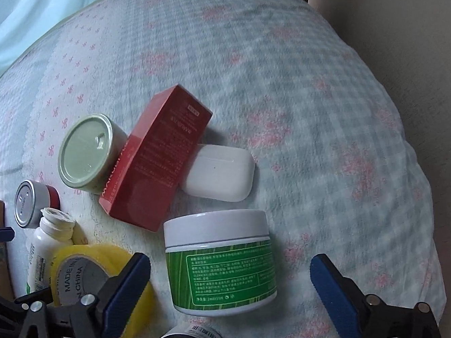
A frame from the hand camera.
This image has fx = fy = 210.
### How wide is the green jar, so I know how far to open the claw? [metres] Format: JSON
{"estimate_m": 0.061}

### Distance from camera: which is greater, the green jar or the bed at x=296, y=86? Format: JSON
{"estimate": "bed"}

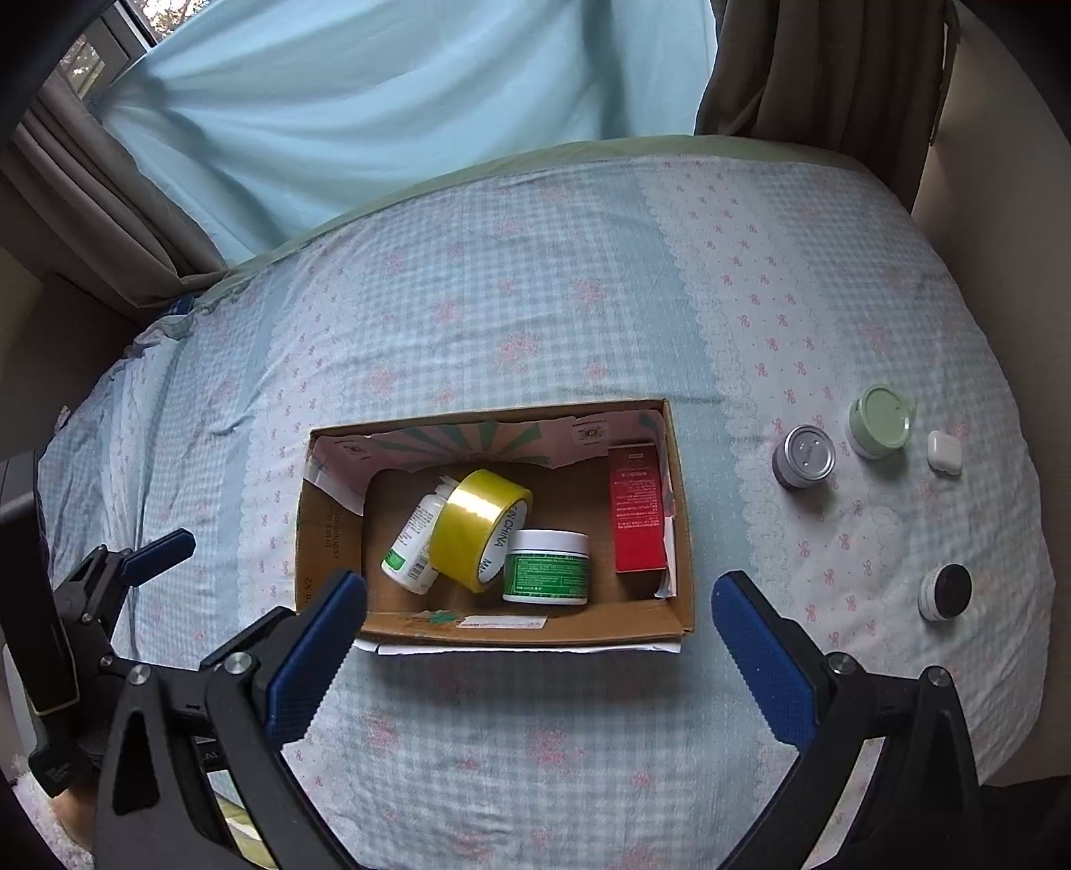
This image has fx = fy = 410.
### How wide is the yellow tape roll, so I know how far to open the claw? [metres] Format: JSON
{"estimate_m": 0.058}

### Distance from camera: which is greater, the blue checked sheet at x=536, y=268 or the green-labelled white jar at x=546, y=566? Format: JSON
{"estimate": "blue checked sheet"}

